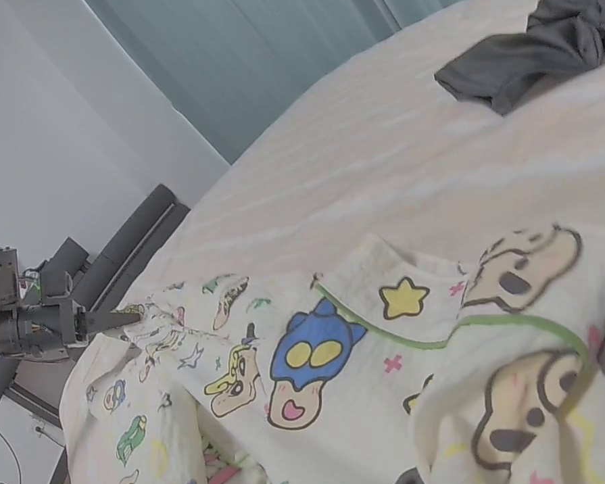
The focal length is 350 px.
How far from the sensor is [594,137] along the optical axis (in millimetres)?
137

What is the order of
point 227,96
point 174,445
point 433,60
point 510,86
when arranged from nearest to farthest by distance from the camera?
point 174,445 → point 510,86 → point 433,60 → point 227,96

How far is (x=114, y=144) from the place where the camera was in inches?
90.49

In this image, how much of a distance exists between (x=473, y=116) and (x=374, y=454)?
0.231 meters

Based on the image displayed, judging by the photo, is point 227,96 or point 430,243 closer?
point 430,243

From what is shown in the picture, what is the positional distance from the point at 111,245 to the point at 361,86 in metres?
2.021

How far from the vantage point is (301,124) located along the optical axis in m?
0.807

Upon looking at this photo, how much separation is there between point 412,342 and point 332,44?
5.679 ft

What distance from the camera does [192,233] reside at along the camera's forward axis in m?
0.762

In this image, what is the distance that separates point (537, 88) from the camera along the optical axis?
20.6 cm

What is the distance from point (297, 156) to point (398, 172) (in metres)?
0.350

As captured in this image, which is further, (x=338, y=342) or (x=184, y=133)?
(x=184, y=133)

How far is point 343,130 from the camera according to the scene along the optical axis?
0.499 m

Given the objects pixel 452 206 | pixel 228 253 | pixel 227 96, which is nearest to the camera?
pixel 452 206

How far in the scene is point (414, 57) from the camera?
59.8cm

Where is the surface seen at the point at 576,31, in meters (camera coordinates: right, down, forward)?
(0.197, -0.179, 0.200)

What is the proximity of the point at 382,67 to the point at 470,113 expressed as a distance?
21.88 inches

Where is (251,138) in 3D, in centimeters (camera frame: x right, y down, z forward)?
(-35.8, -67.9, 239.8)

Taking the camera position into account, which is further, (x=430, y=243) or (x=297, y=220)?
(x=297, y=220)

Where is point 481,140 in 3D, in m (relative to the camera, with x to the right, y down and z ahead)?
(0.107, -0.066, 0.196)

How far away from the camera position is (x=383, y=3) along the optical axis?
1.304 metres

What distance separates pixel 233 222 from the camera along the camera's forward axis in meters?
0.512

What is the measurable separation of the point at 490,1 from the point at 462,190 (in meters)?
0.802
